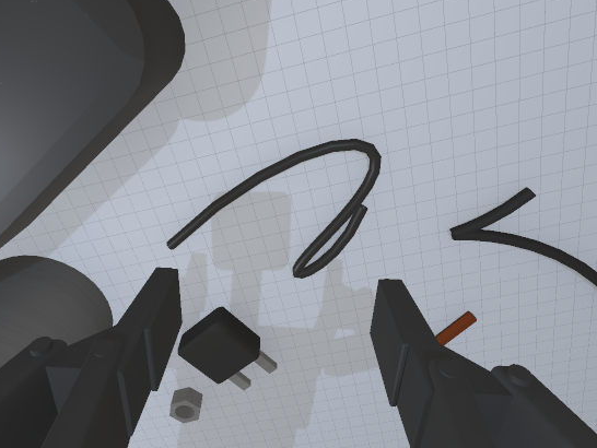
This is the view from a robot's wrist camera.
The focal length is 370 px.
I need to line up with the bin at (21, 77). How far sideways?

0.118 m to the left

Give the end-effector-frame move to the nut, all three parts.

0.058 m to the left; 0.136 m down; 0.067 m forward

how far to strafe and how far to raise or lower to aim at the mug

0.122 m to the left; 0.038 m down

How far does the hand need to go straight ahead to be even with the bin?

0.069 m

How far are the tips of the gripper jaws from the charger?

0.108 m

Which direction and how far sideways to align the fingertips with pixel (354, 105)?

0.034 m to the right

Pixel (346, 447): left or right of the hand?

Right

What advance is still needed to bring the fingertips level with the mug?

0.023 m

